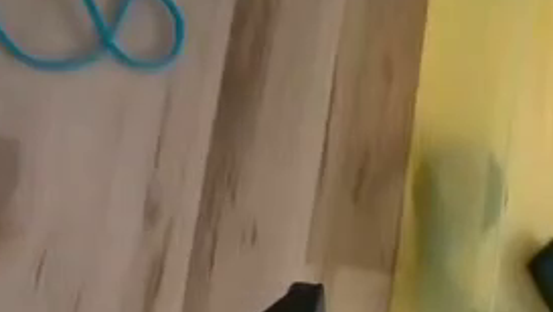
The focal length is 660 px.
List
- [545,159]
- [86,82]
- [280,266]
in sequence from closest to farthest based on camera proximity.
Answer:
[86,82]
[280,266]
[545,159]

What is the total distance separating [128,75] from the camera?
229mm

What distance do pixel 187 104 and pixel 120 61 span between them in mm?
25

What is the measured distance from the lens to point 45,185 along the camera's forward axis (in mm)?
215

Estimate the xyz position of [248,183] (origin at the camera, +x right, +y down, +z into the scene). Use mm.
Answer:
(-9, 10, 242)

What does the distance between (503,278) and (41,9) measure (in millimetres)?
214

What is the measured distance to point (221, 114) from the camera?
9.47 inches

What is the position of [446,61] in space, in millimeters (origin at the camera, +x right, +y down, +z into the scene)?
(69, -38, 261)

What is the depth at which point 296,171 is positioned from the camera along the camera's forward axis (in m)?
0.251

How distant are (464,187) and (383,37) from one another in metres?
0.078

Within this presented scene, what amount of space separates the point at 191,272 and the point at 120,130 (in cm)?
5.3

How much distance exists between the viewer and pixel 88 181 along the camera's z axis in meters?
0.220

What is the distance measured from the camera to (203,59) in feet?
0.786

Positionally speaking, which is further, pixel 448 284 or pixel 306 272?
pixel 306 272

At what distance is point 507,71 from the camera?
22.5 centimetres

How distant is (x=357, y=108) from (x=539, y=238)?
0.116 metres

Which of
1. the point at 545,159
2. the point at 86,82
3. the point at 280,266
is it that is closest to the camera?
the point at 86,82

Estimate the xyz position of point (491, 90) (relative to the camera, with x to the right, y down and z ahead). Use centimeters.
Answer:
(7.7, -2.4, 22.7)

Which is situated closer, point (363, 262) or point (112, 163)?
point (112, 163)

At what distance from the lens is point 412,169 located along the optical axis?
10.57 inches

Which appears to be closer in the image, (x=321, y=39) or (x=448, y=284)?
(x=448, y=284)

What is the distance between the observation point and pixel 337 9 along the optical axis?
0.868ft
